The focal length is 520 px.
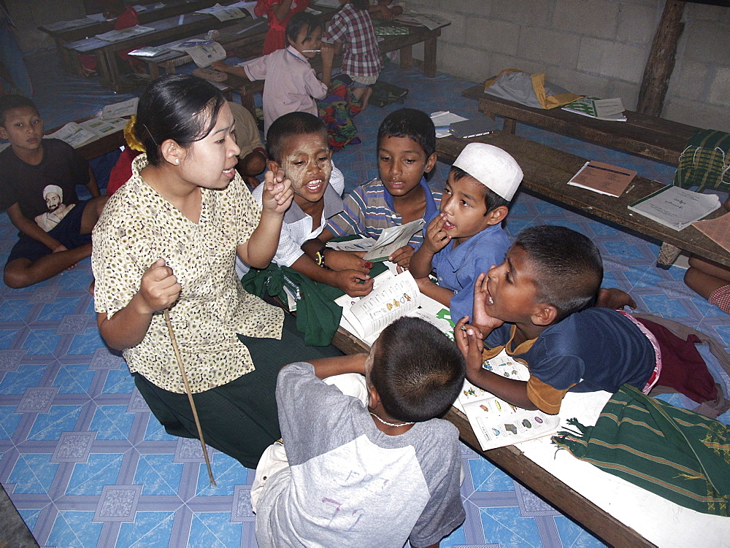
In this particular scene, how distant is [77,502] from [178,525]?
0.50 m

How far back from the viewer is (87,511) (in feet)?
7.47

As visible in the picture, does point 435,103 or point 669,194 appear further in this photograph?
point 435,103

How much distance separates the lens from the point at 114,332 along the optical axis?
1.71 m

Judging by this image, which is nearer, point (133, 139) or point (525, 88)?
point (133, 139)

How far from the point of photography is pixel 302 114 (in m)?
2.41

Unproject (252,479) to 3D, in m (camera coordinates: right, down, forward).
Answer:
(-0.51, 0.94, 2.38)

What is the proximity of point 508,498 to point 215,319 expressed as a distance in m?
1.49

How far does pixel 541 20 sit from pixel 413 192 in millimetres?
4165

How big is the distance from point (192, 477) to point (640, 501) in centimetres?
184

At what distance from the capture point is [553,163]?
3574 mm

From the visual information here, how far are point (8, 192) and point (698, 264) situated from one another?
452 centimetres

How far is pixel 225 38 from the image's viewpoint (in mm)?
5949

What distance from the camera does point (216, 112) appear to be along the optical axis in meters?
1.73

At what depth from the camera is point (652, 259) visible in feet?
11.6

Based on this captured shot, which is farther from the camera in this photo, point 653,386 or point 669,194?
point 669,194

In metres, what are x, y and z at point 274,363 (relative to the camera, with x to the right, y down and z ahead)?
(-0.39, 0.38, 2.21)

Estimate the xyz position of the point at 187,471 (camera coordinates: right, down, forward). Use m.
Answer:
(-0.83, 0.92, 2.43)

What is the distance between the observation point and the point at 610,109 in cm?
417

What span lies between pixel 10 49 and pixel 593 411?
7.09 meters

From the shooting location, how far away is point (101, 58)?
628 cm

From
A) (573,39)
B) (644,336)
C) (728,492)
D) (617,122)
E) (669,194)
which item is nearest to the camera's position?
(728,492)

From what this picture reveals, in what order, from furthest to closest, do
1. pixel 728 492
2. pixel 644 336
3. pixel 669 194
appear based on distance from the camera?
pixel 669 194 > pixel 644 336 > pixel 728 492
